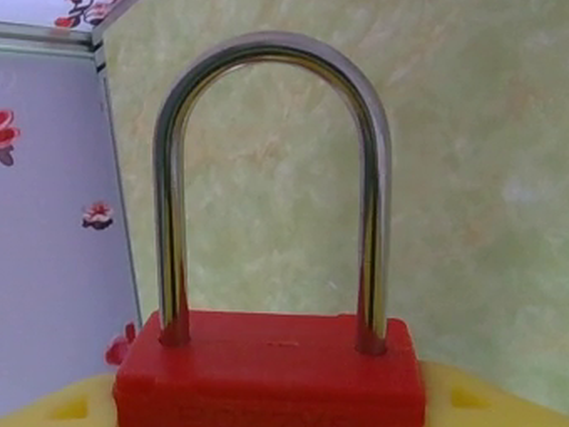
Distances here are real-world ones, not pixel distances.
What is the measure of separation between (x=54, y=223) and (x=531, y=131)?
60.2 cm

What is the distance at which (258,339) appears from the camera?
0.092 meters

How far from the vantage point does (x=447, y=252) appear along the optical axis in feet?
1.451

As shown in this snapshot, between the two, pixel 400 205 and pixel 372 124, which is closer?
pixel 372 124

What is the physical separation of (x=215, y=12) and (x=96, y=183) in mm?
338

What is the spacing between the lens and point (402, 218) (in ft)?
1.531

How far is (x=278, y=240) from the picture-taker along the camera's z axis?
56.7 cm

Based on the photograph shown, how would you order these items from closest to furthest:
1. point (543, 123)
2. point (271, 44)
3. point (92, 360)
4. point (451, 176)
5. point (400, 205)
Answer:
1. point (271, 44)
2. point (543, 123)
3. point (451, 176)
4. point (400, 205)
5. point (92, 360)

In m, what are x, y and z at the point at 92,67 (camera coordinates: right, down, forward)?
(-0.262, -0.199, 0.866)

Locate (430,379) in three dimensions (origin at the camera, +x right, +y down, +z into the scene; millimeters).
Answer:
(19, 22, 89)

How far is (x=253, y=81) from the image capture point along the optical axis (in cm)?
57.6

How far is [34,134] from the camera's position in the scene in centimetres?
80.6

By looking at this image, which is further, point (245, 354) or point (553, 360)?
point (553, 360)

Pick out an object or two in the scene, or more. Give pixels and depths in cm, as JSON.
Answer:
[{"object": "red padlock", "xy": [268, 417], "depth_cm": 8.1}]

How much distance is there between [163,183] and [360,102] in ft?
0.092

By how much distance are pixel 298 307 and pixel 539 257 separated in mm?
217

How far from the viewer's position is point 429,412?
80 mm

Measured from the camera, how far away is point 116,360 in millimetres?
826
